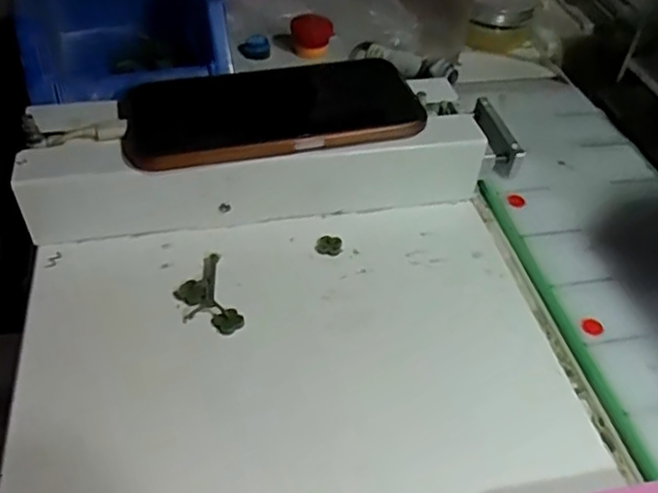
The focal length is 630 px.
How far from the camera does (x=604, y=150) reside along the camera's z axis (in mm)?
420

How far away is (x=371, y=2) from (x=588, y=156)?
0.196 m

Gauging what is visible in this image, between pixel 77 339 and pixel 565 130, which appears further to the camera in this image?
pixel 565 130

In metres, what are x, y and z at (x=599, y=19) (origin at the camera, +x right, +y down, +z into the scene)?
(0.257, -0.216, 0.595)

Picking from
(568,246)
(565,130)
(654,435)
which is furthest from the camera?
(565,130)

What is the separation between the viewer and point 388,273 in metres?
0.343

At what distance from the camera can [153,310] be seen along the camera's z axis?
316mm

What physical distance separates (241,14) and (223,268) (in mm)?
251

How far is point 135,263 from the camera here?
0.338m

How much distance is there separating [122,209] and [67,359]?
8.3 cm

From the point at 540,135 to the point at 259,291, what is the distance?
229mm

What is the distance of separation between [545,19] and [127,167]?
38.4 cm

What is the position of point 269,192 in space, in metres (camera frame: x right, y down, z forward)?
(-0.033, -0.030, 0.349)

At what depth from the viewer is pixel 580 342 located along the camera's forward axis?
0.310 m

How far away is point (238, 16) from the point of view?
490 mm

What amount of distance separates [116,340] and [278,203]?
0.115 m

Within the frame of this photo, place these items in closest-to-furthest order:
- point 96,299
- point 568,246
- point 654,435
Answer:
point 654,435
point 96,299
point 568,246

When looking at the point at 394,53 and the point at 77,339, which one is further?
the point at 394,53

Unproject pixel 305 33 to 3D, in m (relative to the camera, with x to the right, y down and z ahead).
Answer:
(-0.016, -0.147, 0.432)

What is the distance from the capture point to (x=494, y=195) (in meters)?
0.381

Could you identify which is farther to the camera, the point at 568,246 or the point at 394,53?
the point at 394,53

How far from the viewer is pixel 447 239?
36.4cm

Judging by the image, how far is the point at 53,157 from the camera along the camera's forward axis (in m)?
0.330
